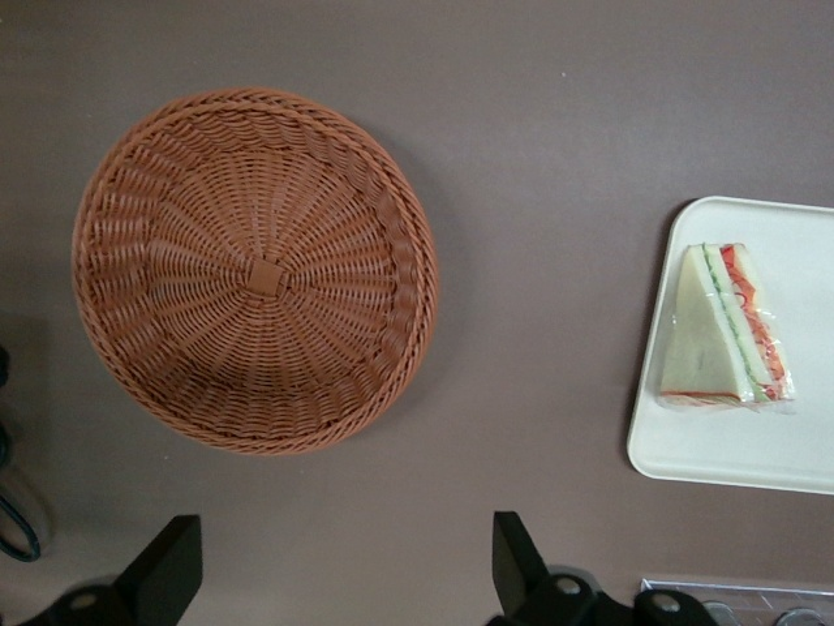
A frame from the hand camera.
If the image were flipped top to bottom before planning, on which side, right or left, would the sandwich at [725, 359] appear?
right
Suppose the lens faces south horizontally: is the sandwich at [725, 359] more to the east or west of the image centre?
west
After turning this image 90 degrees to the right, is the tray at [731, 446] in the top or bottom half?
bottom
Would cropping away the left half of this picture keep the tray at [731, 446] in view?
yes
